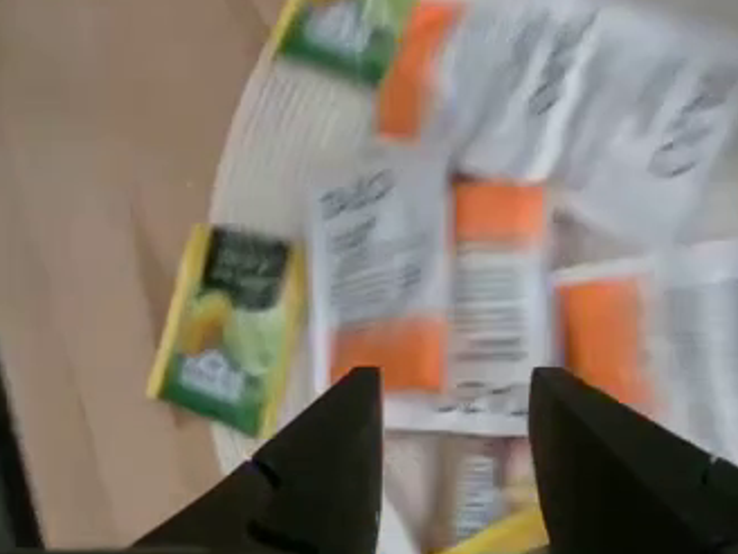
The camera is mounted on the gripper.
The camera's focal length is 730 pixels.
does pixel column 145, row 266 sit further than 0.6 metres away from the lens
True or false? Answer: false
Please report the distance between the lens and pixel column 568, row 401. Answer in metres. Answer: Seen from the camera, pixel column 568, row 401 lies at a depth of 0.089 metres.
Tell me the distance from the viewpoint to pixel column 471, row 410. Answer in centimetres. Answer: Along the camera's viewing axis, pixel column 471, row 410 is 22.0 centimetres out.
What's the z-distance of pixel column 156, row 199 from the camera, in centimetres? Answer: Pixel column 156, row 199 is at a depth of 34.2 centimetres.
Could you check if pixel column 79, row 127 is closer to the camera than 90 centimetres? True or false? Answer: true
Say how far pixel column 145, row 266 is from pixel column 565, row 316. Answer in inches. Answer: The direct distance between pixel column 145, row 266 and pixel column 565, row 316 works out to 8.0 inches.
